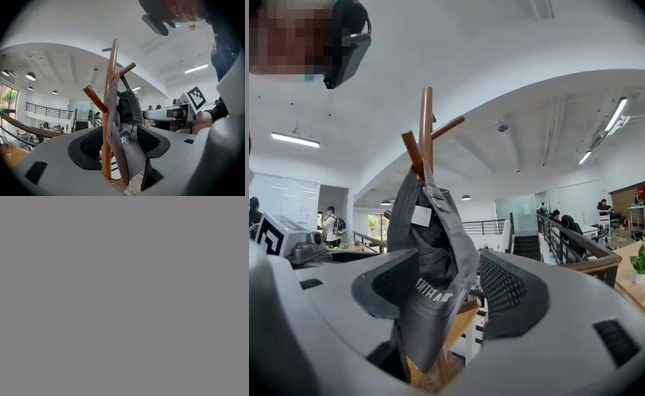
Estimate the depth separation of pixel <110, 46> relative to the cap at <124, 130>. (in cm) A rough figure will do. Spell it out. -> Seventy-nine centimetres
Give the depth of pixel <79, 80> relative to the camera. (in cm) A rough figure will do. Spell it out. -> Three hundred eighty-five centimetres
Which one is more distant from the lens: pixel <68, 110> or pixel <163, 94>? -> Pixel <68, 110>
